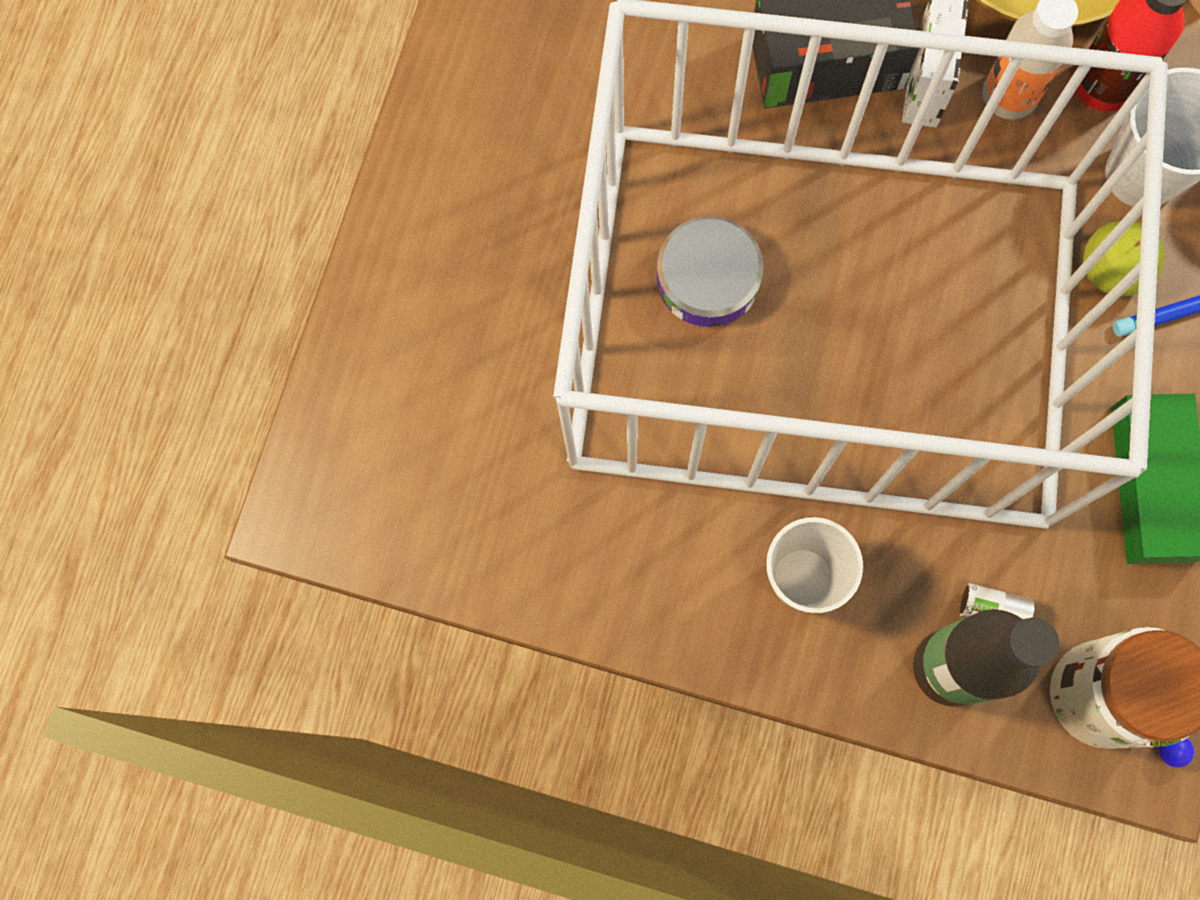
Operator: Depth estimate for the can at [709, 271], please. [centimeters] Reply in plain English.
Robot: The can at [709, 271] has a depth from the camera of 113.9 centimeters.
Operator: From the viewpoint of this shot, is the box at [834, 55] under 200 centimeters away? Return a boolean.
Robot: True
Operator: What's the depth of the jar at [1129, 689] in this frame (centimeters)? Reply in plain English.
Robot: In this image, the depth of the jar at [1129, 689] is roughly 96.9 centimeters.
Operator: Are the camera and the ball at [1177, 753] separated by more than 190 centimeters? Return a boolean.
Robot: False
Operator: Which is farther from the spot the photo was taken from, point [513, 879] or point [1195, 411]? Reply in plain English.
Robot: Of point [513, 879] and point [1195, 411], the more remote from the camera is point [1195, 411].
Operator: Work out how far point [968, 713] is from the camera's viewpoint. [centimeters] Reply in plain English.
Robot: Looking through the camera, point [968, 713] is about 109.4 centimeters away.
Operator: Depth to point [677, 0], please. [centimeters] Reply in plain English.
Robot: The distance from the camera to point [677, 0] is 123.0 centimeters.
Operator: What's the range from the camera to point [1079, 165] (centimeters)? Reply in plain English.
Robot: The distance from the camera to point [1079, 165] is 114.3 centimeters.
